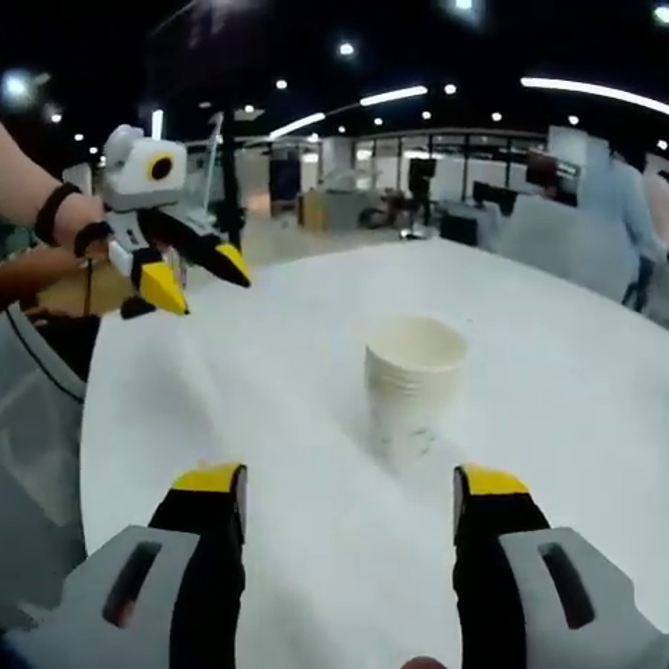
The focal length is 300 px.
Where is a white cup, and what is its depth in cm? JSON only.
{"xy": [417, 354], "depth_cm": 18.8}
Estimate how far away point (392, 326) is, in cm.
21.1
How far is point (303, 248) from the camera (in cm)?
410.7
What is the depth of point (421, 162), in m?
4.000
